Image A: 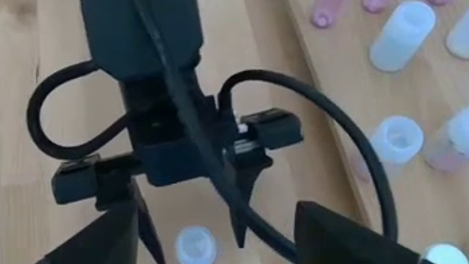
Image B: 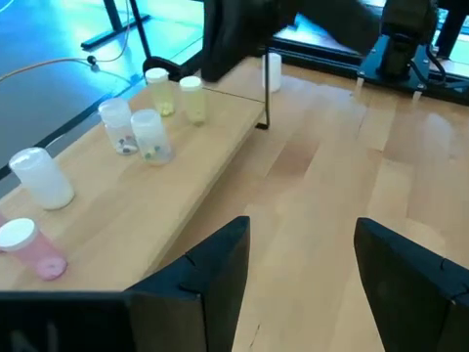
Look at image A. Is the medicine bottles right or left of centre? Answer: right
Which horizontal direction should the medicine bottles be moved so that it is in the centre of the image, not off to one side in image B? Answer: right
